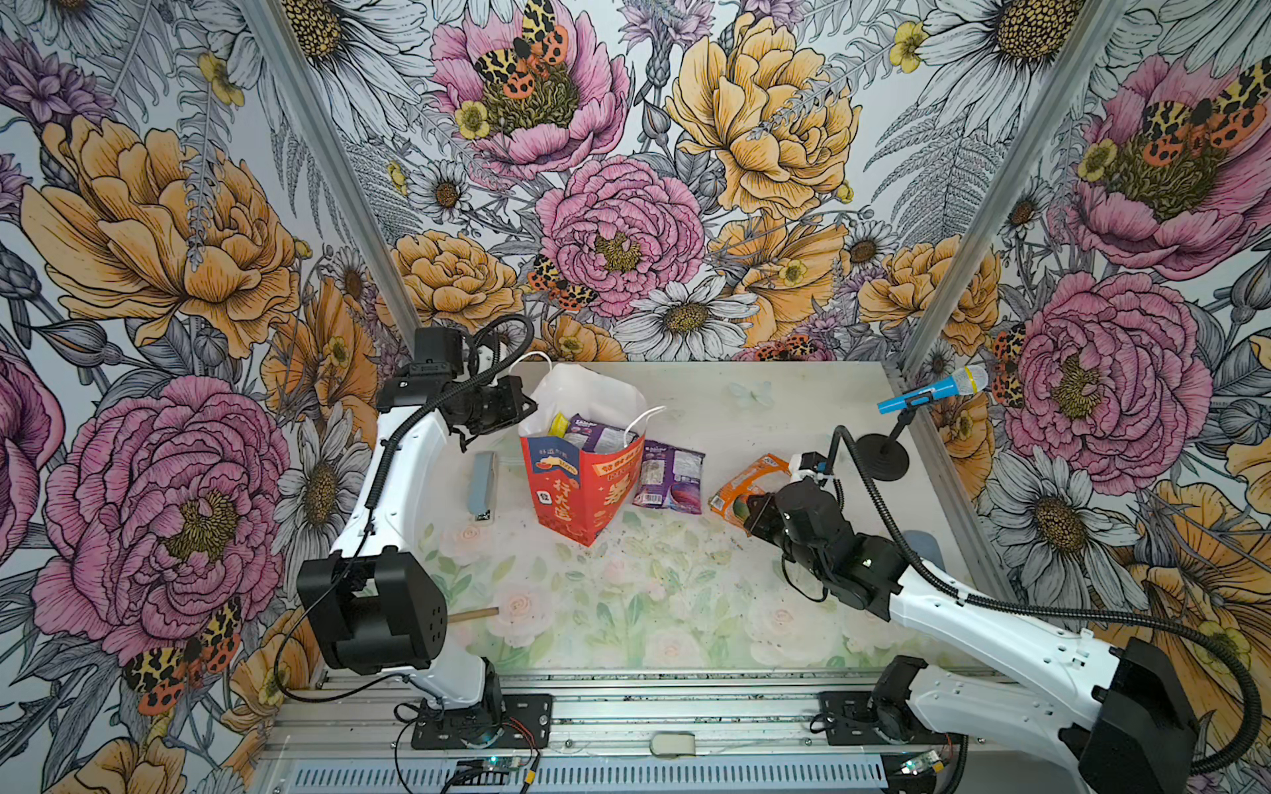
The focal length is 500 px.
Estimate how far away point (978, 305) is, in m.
1.030
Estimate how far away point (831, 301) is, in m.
1.140
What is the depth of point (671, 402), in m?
1.172
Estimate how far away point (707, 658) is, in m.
0.817
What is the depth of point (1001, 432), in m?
0.963
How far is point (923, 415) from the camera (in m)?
1.208
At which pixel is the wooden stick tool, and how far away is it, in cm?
(479, 613), 86.6 cm
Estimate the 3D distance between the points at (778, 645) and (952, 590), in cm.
38.8
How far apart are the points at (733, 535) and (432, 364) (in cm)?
61.3
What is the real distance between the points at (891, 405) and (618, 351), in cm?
63.2
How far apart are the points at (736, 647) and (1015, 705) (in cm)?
39.1
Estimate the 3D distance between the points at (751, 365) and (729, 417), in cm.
19.0
